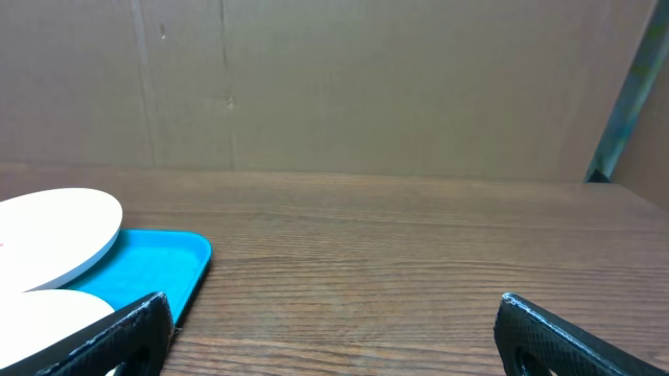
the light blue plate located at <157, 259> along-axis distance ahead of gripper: 9.7 inches
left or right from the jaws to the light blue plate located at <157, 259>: left
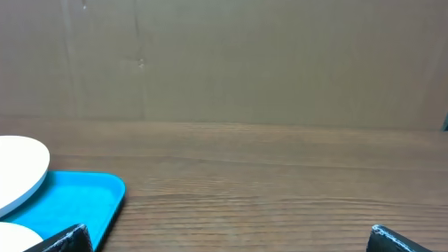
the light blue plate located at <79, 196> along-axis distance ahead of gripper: 9.7 inches
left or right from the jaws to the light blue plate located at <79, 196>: left
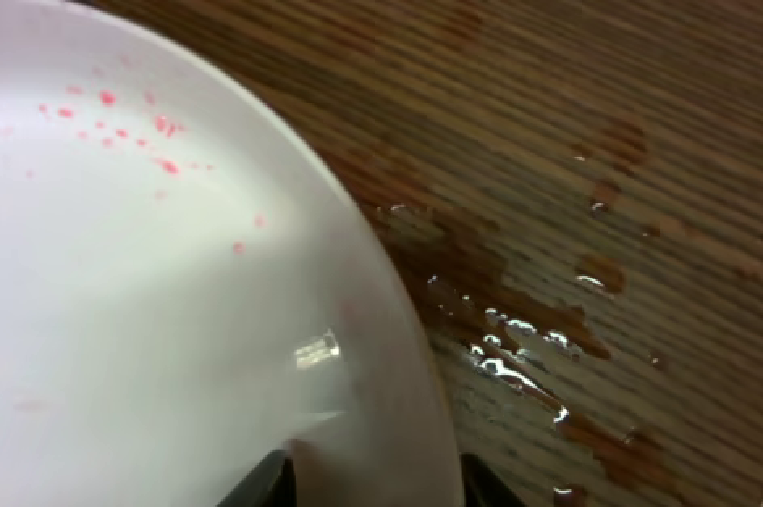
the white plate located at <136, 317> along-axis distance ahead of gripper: 0.9 inches
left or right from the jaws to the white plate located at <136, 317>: left
